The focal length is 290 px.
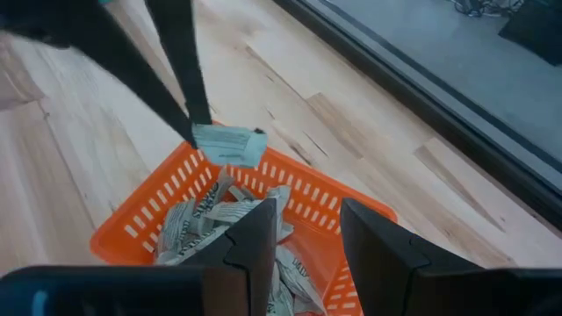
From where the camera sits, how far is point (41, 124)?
0.265 meters

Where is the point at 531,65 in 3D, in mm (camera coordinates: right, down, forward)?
(1702, -647, 1929)

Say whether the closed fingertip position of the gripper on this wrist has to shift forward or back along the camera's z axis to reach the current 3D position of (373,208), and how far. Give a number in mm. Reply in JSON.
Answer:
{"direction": "forward", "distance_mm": 78}

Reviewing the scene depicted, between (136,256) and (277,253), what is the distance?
0.093 meters

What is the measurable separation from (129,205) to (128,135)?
0.122m

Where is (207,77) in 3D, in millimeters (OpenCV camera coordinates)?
(-84, -93, 323)

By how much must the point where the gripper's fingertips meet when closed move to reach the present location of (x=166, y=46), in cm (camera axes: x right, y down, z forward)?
(-5.6, -6.3, 0.2)

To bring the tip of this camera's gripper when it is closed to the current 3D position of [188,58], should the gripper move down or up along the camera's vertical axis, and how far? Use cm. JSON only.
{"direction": "up", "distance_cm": 6.0}

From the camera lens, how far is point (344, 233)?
4.07 inches

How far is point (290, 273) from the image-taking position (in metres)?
0.195

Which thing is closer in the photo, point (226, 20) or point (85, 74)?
point (85, 74)

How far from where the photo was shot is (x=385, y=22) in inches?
81.28

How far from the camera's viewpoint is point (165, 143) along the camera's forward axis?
10.51 inches

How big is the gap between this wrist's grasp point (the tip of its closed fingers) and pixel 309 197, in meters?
0.104

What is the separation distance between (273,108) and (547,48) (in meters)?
2.548

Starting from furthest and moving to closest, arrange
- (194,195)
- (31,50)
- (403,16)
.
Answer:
(403,16), (31,50), (194,195)

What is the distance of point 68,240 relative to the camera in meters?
0.210

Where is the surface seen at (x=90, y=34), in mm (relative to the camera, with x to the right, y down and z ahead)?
(-66, -43, 98)

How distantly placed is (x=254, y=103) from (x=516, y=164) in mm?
268

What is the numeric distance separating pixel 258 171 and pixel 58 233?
6.18 inches

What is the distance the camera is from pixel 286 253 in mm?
203

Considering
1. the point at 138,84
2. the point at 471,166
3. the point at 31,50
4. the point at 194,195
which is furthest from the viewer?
the point at 31,50

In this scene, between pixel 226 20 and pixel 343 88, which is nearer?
pixel 343 88

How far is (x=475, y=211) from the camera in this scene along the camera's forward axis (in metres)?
0.261

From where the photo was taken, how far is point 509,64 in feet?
6.263

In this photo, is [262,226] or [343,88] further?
[343,88]

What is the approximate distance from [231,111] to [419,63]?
1.868m
